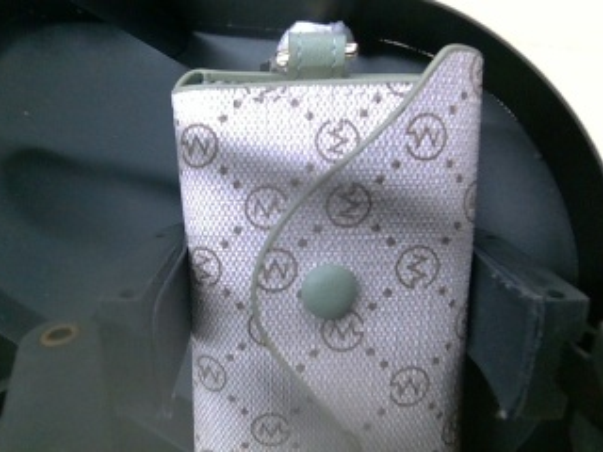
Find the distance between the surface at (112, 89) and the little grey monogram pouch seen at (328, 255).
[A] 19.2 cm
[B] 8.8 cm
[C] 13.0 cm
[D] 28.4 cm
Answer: C
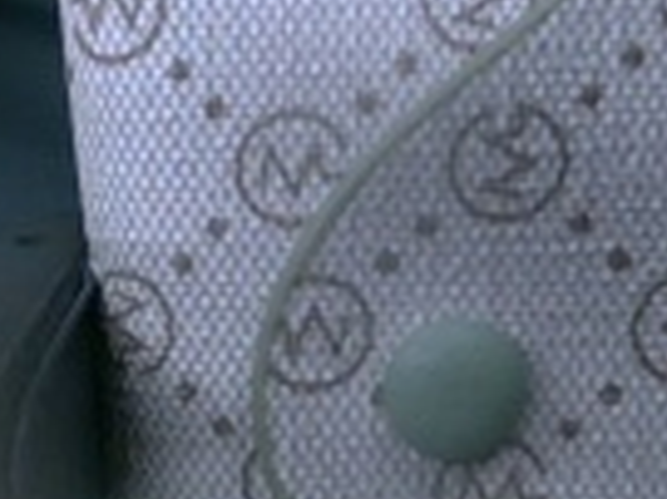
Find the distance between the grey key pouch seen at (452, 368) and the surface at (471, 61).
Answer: 2.2 cm.
